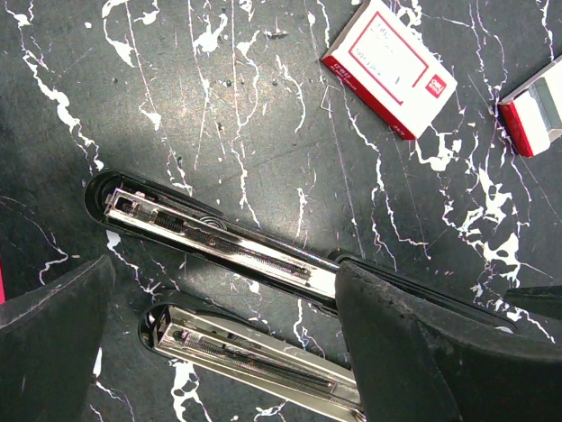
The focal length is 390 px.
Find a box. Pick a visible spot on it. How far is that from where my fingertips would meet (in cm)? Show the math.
Where the fingertips would meet: pixel (220, 266), depth: about 14.9 cm
Box: pixel (384, 63), depth: about 20.2 cm
Forward = object depth - fingertip depth = 20.2 - 14.9 = 5.3 cm
Right of the fingertips: about 8.4 cm
Down from the fingertips: about -9.9 cm
Distance = sqrt(forward^2 + right^2 + down^2) = sqrt(5.3^2 + 8.4^2 + (-9.9)^2) = 14.0 cm
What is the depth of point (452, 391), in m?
0.071
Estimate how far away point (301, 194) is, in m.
0.216
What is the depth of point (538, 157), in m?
0.246
